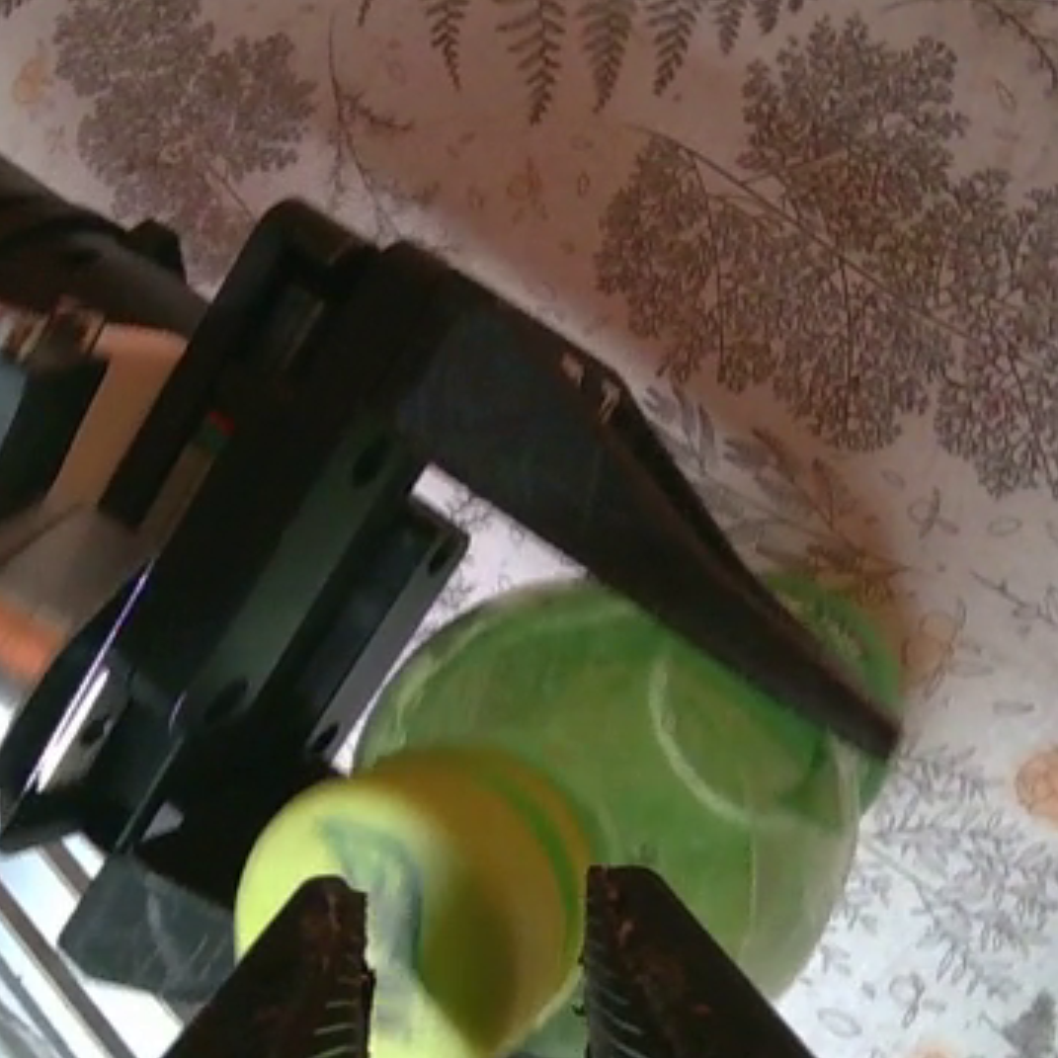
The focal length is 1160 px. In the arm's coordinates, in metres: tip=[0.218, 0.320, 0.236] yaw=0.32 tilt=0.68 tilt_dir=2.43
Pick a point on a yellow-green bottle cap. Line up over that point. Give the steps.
Yellow-green bottle cap: at (463, 849)
Spot straight below the gripper: (497, 915)
Error right in the image ≈ -0.003 m
Error up in the image ≈ 0.005 m
Image right, in the arm's axes = (cos(yaw), sin(yaw)) = (cos(0.32), sin(0.32)) = (0.949, 0.315)
Image up, in the arm's axes = (-sin(yaw), cos(yaw)) = (-0.315, 0.949)
Move = error right · image right + error up · image up = -0.003 · (0.949, 0.315) + 0.005 · (-0.315, 0.949) = (-0.004, 0.004) m
New position = tip + move = (0.218, 0.320) + (-0.004, 0.004) = (0.214, 0.324) m
Length of the move = √((-0.004)² + 0.004²) = 0.006 m
Lined up to begin with (within 0.02 m)? 0.006 < 0.02, so yes
